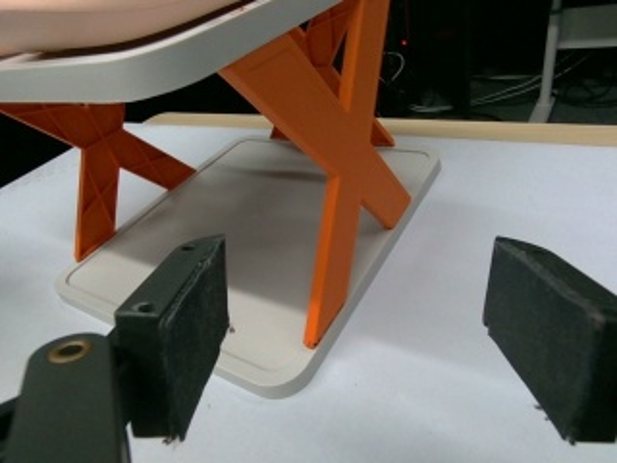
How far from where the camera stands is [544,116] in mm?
1669

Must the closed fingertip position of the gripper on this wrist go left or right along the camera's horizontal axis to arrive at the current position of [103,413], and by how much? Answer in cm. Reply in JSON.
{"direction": "left", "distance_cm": 3.7}

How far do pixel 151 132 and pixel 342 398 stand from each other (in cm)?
51.6

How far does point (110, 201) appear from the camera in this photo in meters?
0.363

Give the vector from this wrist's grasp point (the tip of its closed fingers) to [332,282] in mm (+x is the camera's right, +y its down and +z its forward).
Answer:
(3, 19, 117)

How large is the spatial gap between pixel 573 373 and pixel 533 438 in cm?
13.9

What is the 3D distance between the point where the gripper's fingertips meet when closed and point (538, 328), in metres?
0.048

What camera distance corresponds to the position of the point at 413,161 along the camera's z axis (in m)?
0.366

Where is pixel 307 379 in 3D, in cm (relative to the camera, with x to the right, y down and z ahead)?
(0.0, 8.0, 22.6)

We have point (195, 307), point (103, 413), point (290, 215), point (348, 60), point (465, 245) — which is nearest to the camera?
point (103, 413)

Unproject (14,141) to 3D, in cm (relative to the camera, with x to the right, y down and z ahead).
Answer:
(-54.4, -16.6, 77.8)

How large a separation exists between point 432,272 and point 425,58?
1.934 metres

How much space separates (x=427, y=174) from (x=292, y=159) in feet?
0.458

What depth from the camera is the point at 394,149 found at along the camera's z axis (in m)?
0.386

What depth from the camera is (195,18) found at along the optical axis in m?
0.166

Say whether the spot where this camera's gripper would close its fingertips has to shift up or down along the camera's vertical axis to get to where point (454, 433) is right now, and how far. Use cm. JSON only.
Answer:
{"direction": "down", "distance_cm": 8.4}

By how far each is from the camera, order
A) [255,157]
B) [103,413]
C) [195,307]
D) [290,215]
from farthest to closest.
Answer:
[255,157] → [290,215] → [195,307] → [103,413]

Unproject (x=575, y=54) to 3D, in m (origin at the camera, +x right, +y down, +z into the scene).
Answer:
(1.168, -0.772, 1.798)

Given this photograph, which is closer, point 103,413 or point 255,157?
point 103,413

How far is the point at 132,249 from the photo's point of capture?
35.0 cm

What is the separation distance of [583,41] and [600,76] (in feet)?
1.220

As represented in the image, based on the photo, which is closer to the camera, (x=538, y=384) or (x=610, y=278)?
(x=538, y=384)

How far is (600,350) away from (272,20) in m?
0.143

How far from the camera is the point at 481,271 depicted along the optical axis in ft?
0.865

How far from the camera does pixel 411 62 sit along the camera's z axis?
1.955 metres

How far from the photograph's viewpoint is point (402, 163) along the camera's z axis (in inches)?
14.42

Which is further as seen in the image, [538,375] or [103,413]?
[538,375]
